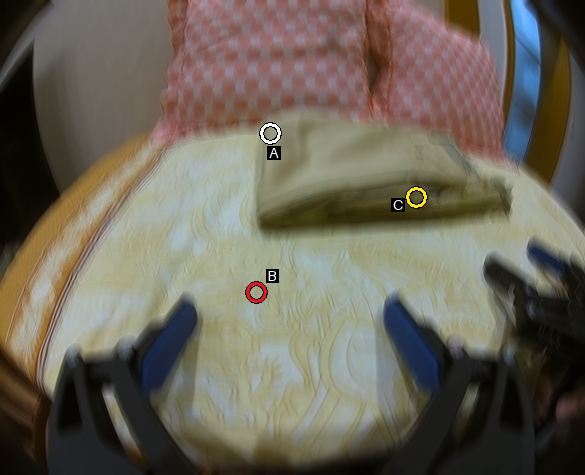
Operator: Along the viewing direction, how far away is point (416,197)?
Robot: Roughly 6.0 in
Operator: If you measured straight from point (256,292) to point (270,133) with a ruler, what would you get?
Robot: Roughly 7.0 in
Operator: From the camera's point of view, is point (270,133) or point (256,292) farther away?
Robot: Point (270,133)
